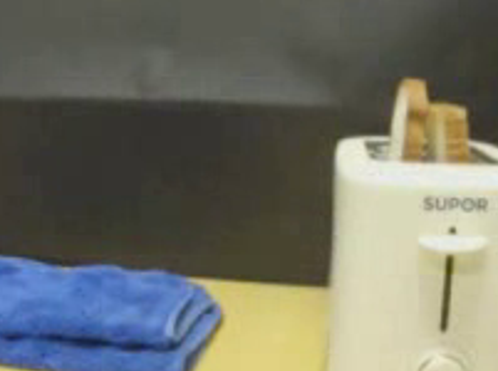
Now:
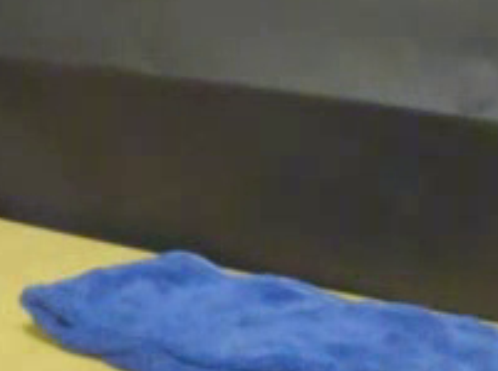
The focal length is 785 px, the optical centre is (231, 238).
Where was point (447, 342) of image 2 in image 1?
[124, 291]
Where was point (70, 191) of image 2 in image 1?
out of view
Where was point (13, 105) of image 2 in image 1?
out of view
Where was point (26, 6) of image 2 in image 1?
out of view
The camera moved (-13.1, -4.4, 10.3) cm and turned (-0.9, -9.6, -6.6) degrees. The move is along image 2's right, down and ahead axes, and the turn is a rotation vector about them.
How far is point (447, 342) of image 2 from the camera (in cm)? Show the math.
Same point in image 1: (124, 291)
Lens distortion: too large to triangulate
Depth by eye ~ 50.8 cm
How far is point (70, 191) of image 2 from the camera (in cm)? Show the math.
Same point in image 1: out of view, so can't triangulate
Depth by eye ~ 79.3 cm
